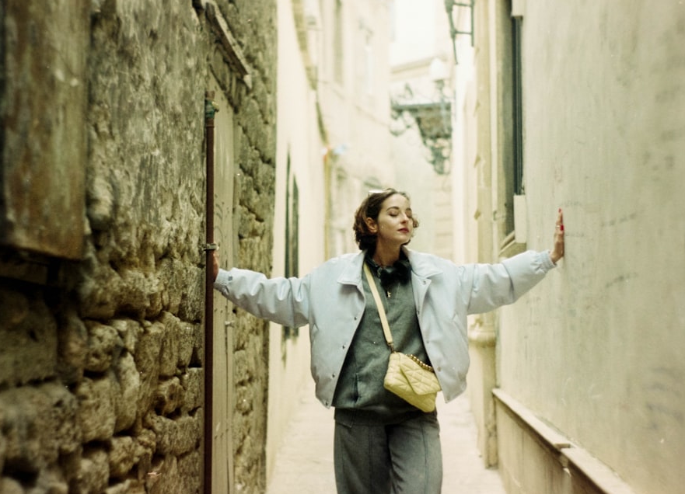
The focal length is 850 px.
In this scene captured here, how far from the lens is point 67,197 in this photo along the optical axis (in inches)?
74.2

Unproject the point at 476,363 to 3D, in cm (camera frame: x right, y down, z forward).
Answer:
(133, 115, 841)

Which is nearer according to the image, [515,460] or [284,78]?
[515,460]

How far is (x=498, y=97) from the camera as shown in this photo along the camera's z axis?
6.57 m

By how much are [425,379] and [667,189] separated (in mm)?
1159

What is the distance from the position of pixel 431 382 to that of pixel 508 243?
10.5 ft

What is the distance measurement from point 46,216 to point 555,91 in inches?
114

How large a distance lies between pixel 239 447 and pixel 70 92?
3.05 meters

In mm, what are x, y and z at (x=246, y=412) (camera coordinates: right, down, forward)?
(-549, 954, 4888)

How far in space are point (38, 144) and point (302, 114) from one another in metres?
8.86

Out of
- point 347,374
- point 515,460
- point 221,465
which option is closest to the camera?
point 347,374

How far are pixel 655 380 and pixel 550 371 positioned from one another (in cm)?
181

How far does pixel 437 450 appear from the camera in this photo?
3218mm

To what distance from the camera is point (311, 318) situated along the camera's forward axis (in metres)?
3.42

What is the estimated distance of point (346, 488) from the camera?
3271mm

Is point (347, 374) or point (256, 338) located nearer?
point (347, 374)

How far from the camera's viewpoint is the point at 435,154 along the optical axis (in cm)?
1888

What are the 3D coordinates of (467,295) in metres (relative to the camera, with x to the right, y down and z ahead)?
(0.50, 0.19, 3.38)

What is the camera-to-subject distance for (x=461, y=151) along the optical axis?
12.0m

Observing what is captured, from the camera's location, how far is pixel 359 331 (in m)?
3.25

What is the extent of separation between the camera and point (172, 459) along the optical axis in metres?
2.95

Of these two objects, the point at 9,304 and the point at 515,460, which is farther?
the point at 515,460

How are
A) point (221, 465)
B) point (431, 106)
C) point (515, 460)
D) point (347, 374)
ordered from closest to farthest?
point (347, 374) → point (221, 465) → point (515, 460) → point (431, 106)
